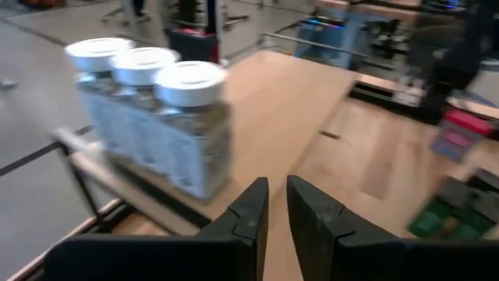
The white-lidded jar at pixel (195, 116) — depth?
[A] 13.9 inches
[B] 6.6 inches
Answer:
B
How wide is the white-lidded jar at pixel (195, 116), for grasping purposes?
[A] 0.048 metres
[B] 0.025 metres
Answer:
A
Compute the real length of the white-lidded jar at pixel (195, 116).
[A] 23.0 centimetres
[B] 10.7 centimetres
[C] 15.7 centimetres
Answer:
B
